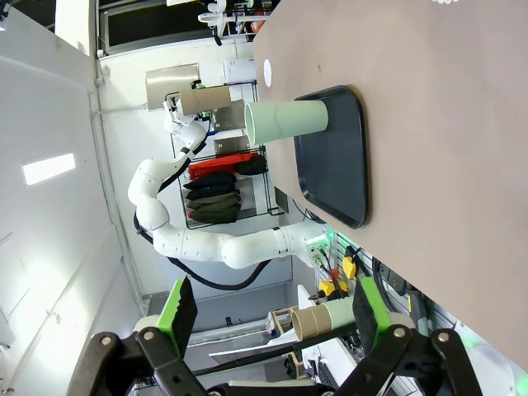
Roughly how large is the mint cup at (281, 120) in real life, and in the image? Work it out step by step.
Physical size ≈ 17.1 cm
Opposite edges: (246, 124), (328, 115)
Apparent size = √((328 - 246)² + (124 - 115)²) = 82 px
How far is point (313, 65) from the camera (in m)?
0.589
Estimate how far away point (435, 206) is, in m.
0.335
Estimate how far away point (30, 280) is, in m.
1.705
